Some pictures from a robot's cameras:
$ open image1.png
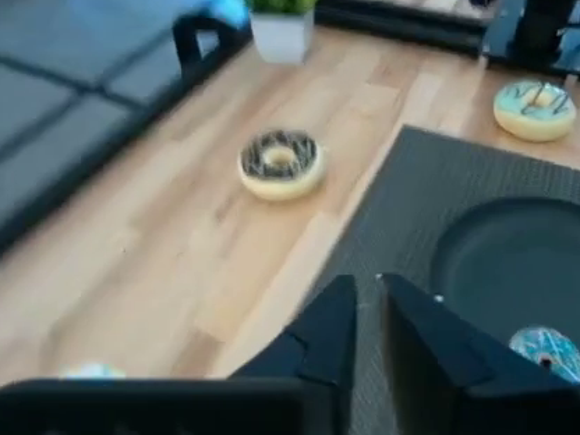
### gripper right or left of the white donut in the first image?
left

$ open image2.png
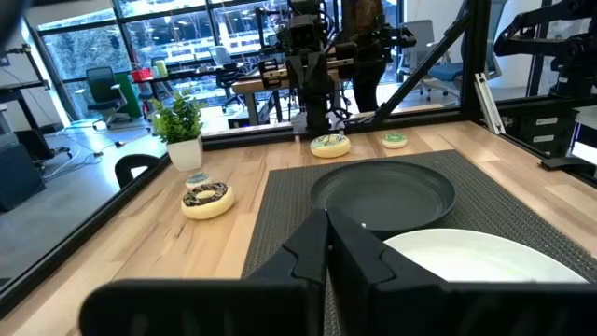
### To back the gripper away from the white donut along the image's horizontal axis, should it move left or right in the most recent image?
right

